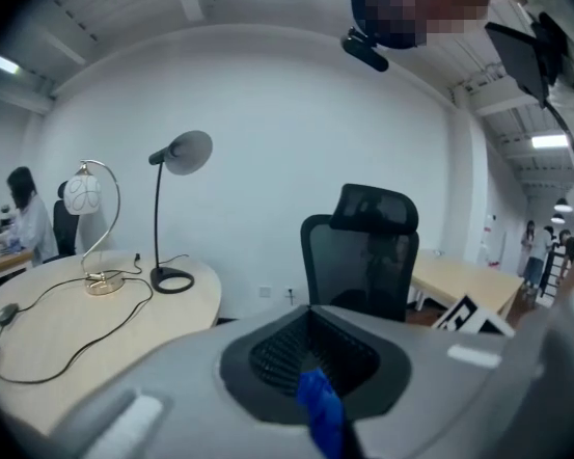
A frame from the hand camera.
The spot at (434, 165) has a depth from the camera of 113.2 centimeters.
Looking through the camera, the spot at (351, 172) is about 105.9 centimeters away.
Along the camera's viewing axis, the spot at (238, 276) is 108.1 centimeters out.
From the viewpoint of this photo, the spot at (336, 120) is 99.2 centimeters away.
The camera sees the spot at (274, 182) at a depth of 102.2 centimeters.
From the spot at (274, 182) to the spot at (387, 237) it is 76.4 centimeters.
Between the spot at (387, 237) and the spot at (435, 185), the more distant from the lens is the spot at (435, 185).
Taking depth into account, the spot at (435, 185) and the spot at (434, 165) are 20.7 centimeters apart.
